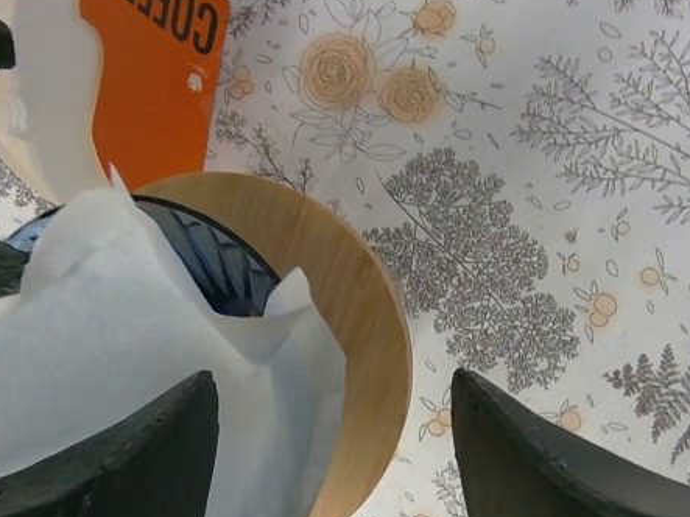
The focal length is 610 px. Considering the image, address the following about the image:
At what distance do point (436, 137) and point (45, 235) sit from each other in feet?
0.728

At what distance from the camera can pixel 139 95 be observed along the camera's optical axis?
277mm

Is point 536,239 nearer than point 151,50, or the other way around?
point 151,50

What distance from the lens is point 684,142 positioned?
29.1cm

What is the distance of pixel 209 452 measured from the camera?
0.440ft

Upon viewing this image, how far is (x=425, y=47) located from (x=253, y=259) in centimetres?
22.2

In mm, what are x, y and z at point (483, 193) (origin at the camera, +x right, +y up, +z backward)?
(69, 32, -309)

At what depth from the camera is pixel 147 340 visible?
0.129 m

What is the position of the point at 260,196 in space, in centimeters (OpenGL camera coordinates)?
(-2.5, 1.8, -18.0)

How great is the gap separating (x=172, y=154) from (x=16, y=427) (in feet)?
0.657

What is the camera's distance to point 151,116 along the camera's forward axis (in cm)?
28.9

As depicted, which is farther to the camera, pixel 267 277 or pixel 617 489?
pixel 267 277

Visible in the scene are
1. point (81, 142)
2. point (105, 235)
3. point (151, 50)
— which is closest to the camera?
point (105, 235)

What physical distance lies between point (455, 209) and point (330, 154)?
71 mm

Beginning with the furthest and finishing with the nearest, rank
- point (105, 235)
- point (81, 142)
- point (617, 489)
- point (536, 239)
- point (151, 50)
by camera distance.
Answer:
point (536, 239) → point (151, 50) → point (81, 142) → point (105, 235) → point (617, 489)

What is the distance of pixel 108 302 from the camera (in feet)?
0.422

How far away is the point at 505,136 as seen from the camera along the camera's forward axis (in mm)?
307

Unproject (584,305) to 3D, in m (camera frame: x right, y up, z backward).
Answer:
(0.117, -0.023, -0.299)

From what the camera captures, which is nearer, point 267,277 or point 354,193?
point 267,277

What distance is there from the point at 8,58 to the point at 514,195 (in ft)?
0.737

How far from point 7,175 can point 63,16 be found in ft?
0.584

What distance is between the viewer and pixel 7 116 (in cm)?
21.7

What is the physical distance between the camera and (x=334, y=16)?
32.4 cm
